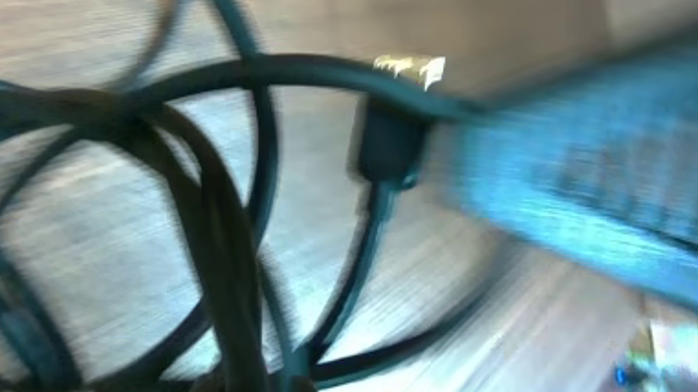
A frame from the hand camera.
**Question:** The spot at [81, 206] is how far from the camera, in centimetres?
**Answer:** Around 23.9 centimetres.

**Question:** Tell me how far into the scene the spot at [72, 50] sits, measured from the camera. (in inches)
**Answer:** Its depth is about 9.3 inches.

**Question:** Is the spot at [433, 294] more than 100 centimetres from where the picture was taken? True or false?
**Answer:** false

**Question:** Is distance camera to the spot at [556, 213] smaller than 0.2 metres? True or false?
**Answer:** true

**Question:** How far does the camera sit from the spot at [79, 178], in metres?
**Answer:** Approximately 0.239 metres.

